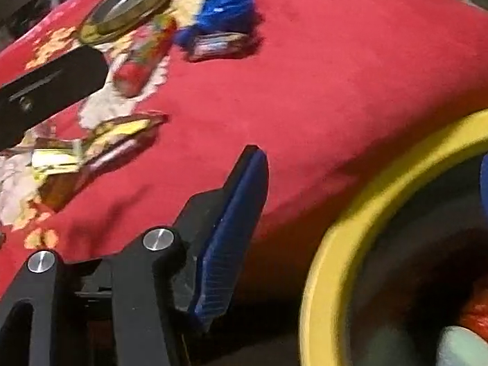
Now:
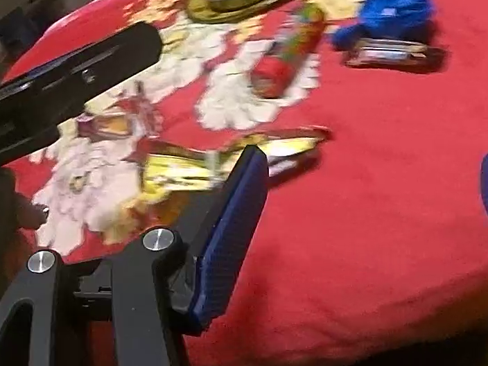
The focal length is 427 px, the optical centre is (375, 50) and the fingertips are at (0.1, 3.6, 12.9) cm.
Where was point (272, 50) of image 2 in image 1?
[130, 57]
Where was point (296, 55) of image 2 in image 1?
[150, 59]
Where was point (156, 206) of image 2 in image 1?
[40, 189]
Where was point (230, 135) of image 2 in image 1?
[95, 128]
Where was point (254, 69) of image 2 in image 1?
[116, 74]
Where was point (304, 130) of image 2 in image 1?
[143, 114]
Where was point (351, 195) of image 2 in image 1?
[175, 161]
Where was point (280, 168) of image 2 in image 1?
[125, 146]
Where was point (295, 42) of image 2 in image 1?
[148, 48]
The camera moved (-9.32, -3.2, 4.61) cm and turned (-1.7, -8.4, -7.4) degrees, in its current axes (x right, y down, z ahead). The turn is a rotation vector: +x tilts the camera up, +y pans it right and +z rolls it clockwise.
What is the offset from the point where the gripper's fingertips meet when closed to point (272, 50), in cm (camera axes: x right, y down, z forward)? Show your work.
In image 1: (130, 57)
Lens distortion: too large to triangulate
Depth: about 34.1 cm
Right of the camera: about -8.4 cm
Down from the camera: about 0.0 cm
From the fingertips = (right, down, depth) - fingertips = (-8.4, 0.0, 34.1) - (0.1, 3.6, 12.9) = (-8.5, -3.6, 21.2) cm
Between the fingers? no
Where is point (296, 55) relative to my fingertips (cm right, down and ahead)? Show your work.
In image 1: (150, 59)
Lens distortion: too large to triangulate
Depth: about 34.8 cm
Right of the camera = (x - centre x) * depth / focal length = (296 - 375) * 34.8 / 427 = -6.4 cm
Down from the camera = (y - centre y) * depth / focal length = (55 - 50) * 34.8 / 427 = 0.4 cm
From the fingertips = (right, down, depth) - fingertips = (-6.4, 0.4, 34.8) - (0.1, 3.6, 12.9) = (-6.5, -3.2, 21.9) cm
Between the fingers? no
